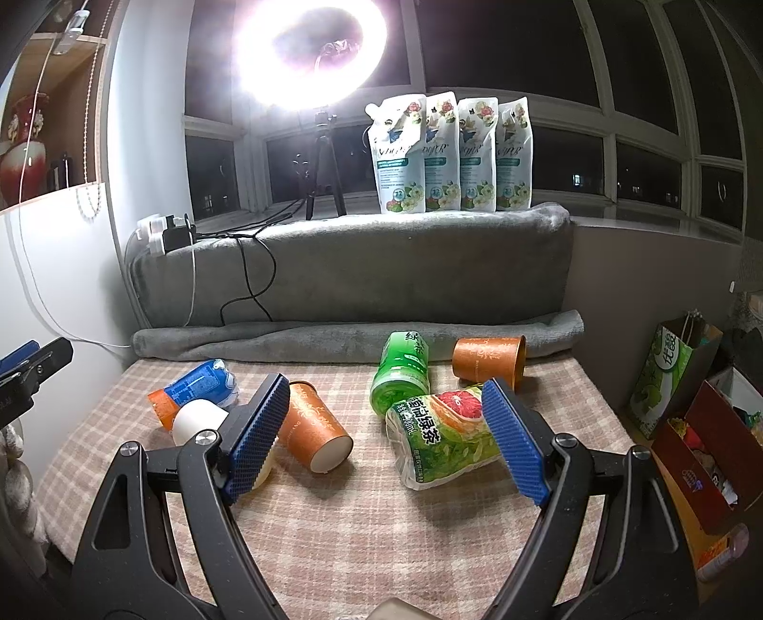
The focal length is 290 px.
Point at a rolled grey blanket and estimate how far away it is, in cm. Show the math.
Position in the image: (358, 336)
Opposite edges: (357, 323), (359, 364)
Apparent size = √((359 − 357)² + (364 − 323)²) = 41 px
Real size ≈ 6.0 cm
Distance from the camera = focal length × real size ÷ apparent size = 290 × 6.0 ÷ 41 = 42.4 cm
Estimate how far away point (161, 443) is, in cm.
26.6
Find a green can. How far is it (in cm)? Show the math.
Position in the image: (403, 372)
Opposite edges: (374, 375), (428, 372)
Apparent size = √((428 − 374)² + (375 − 372)²) = 54 px
Real size ≈ 5.8 cm
Distance from the camera = focal length × real size ÷ apparent size = 290 × 5.8 ÷ 54 = 31.1 cm
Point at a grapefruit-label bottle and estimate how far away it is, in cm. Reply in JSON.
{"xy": [440, 437], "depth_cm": 20.2}
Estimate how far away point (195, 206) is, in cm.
79.2
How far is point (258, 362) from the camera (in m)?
0.442
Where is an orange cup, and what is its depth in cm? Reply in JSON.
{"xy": [313, 427], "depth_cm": 24.6}
